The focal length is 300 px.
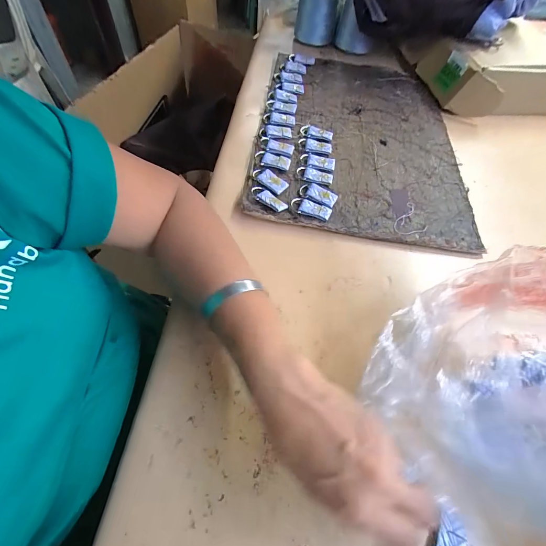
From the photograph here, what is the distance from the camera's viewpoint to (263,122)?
1.497 feet

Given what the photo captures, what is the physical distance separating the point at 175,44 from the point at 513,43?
0.841m

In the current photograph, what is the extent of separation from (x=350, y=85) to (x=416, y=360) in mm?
482

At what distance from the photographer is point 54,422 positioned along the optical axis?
0.198 meters

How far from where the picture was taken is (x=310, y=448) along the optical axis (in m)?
0.176

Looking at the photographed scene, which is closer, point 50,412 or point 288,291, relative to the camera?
point 50,412

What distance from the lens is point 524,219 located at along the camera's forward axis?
40.5 cm

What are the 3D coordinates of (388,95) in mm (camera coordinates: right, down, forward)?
(200, -310, 521)

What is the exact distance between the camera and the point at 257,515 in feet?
0.705

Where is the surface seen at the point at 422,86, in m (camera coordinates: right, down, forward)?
(0.269, -0.335, 0.539)

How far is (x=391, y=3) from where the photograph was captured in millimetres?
472

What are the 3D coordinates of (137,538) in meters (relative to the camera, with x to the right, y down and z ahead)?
(-0.092, 0.180, 0.203)

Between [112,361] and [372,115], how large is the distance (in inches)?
19.67

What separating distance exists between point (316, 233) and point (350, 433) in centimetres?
22.4

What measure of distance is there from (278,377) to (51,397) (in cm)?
14.9

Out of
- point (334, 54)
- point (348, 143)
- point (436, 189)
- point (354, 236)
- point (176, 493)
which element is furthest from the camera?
point (334, 54)

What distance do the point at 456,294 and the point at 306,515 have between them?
0.222 m

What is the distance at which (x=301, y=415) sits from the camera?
0.182 m

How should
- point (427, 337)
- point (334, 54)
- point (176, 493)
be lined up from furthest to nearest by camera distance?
point (334, 54)
point (427, 337)
point (176, 493)

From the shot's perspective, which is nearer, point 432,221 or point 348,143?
point 432,221

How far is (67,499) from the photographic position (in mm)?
211

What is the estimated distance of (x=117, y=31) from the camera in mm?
1834

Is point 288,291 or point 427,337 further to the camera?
point 288,291
